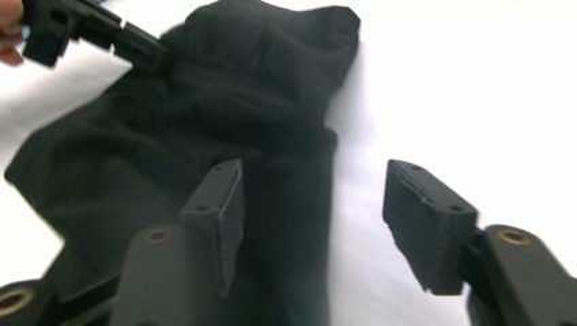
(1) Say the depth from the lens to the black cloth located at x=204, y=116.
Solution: About 8.4 inches
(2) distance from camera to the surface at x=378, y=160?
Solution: About 7.2 inches
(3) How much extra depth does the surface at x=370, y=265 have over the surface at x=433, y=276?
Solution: About 2.9 inches
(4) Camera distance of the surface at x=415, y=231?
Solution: About 3.2 inches
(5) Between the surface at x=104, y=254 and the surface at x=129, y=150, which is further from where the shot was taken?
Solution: The surface at x=129, y=150
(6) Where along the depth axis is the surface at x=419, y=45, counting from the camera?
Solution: About 9.6 inches
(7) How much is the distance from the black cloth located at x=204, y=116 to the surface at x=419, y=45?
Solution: About 7.3 inches
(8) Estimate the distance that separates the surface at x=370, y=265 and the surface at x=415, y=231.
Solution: About 2.9 inches
